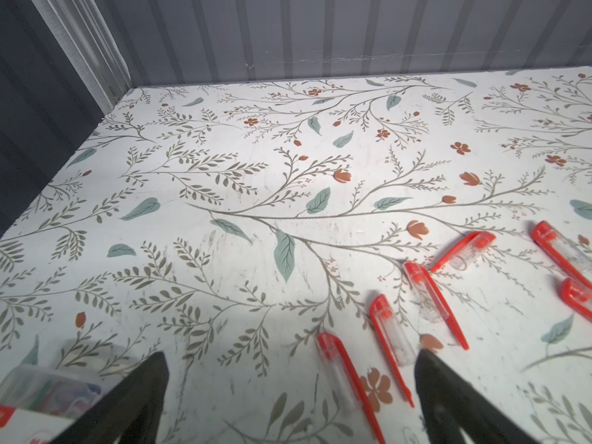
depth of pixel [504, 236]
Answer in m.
0.179 m
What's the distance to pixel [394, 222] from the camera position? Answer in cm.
18.9 cm
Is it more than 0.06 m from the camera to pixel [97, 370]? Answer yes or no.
yes
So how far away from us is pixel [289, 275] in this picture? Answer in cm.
16.7 cm
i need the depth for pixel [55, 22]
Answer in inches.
11.8 in
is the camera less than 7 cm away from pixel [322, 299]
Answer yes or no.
no
